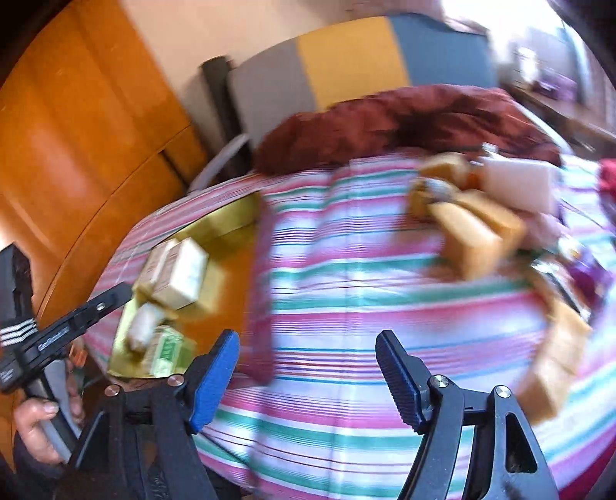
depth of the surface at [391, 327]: 0.204 m.
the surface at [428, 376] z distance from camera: 0.076 m.
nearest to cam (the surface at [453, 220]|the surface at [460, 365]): The surface at [460, 365].
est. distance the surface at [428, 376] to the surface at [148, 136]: 1.446 m.
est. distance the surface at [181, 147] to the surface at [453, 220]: 1.468 m.
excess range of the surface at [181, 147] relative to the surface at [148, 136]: 0.225 m.
